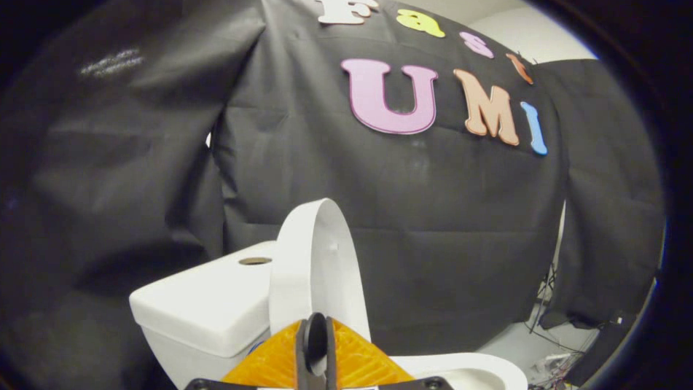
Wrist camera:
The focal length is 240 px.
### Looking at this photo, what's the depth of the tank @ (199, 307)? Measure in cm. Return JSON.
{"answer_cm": 13.4}

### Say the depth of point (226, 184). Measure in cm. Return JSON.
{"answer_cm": 57.2}

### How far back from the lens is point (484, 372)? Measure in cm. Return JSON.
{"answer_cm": 31.2}

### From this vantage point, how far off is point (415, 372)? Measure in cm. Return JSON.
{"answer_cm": 33.3}

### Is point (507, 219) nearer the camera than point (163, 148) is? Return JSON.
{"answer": false}

